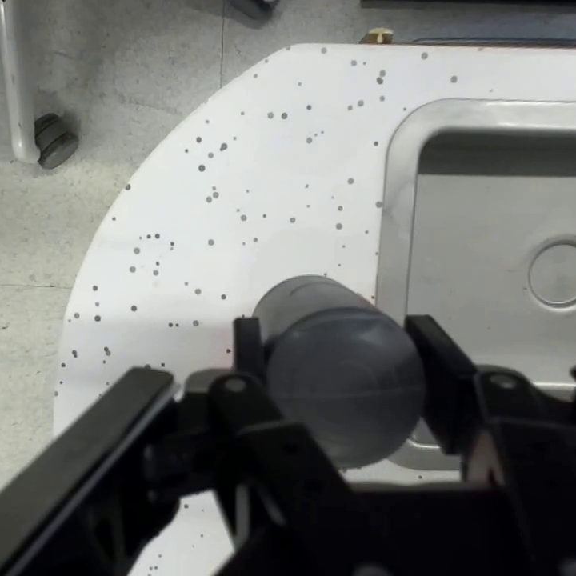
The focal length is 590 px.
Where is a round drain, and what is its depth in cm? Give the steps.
Pixel: (563, 266)
Endpoints: (547, 246), (575, 302)
Size in pixels = √((575 − 547)² + (302 − 246)²) = 63 px
Physical size ≈ 3.8 cm
Depth = focal length × physical size / size in pixels = 590 × 3.8 / 63 = 35.6 cm
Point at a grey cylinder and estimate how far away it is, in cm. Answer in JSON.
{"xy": [346, 386], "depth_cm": 14.6}
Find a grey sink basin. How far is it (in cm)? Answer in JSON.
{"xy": [566, 229], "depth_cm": 34.3}
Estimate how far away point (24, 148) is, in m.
0.736
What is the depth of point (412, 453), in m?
0.297
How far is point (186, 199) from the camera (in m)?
0.283
